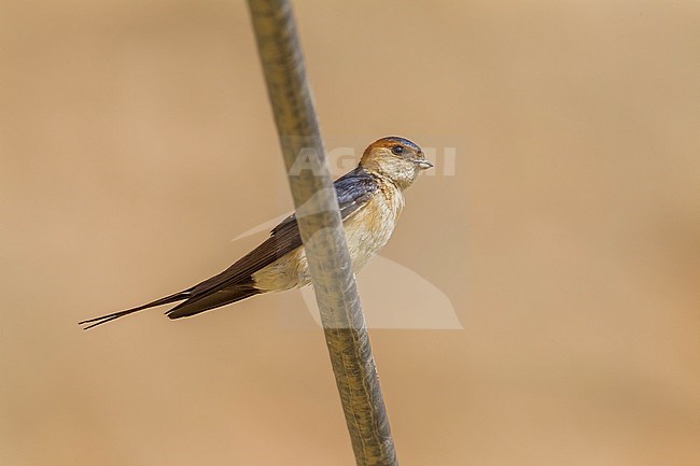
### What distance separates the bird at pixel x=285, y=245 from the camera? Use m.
0.526 meters

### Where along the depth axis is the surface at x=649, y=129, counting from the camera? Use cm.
64.6 centimeters

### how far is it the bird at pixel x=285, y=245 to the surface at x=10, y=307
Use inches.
9.1 inches

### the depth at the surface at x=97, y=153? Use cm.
66.3 centimeters

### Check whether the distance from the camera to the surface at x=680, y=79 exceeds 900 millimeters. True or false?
false

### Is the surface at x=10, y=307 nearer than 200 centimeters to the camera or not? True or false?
true

